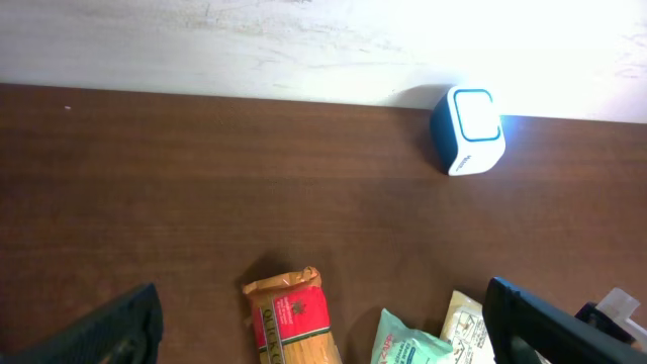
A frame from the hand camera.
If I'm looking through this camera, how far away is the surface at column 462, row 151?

It's roughly 49.2 centimetres from the lens.

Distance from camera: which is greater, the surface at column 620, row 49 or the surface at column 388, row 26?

It would be the surface at column 620, row 49.

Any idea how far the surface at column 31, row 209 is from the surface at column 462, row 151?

Approximately 57.1 centimetres.

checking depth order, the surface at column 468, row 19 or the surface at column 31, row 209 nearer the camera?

Pretty sure it's the surface at column 31, row 209.

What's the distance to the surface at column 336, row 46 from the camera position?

I'd estimate 47.2 centimetres.

